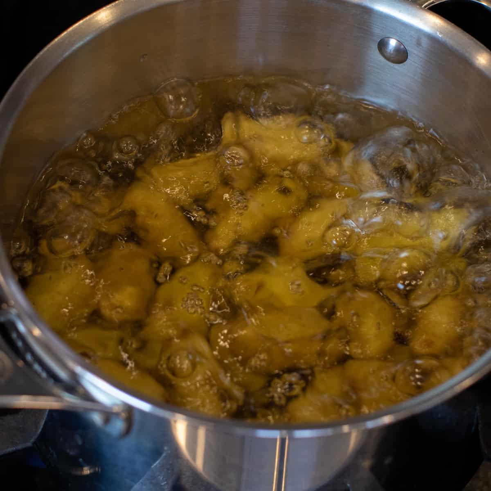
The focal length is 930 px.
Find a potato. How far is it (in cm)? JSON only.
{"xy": [280, 139], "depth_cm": 46.5}
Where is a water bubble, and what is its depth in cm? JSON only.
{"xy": [397, 158], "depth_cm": 45.7}
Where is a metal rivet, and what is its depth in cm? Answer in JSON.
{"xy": [392, 50], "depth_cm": 46.2}
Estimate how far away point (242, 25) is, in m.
0.464
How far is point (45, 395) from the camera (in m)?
0.328
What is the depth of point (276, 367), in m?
0.392
